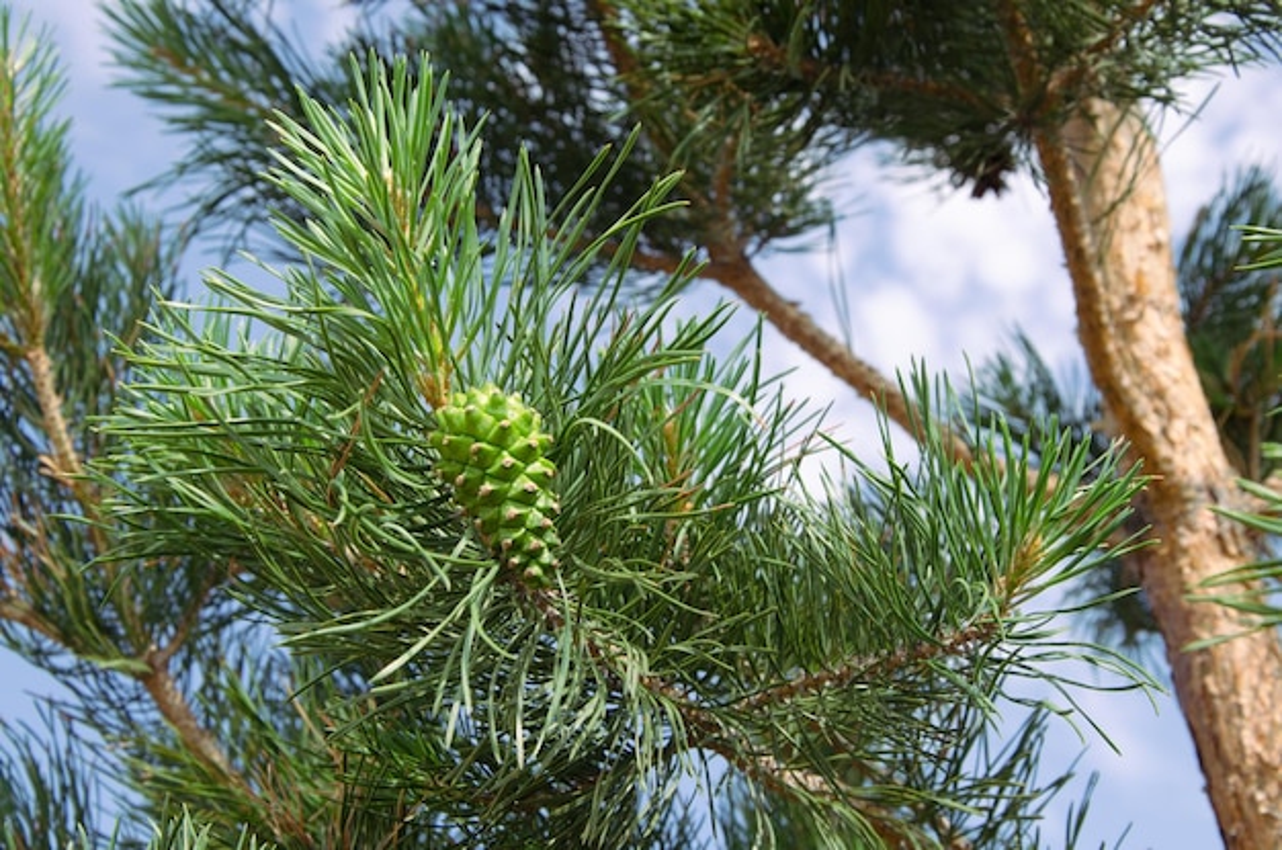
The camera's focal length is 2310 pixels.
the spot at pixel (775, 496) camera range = 24.5 inches
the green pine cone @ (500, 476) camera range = 21.3 inches
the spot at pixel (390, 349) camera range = 21.3 inches
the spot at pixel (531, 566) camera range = 21.7 inches
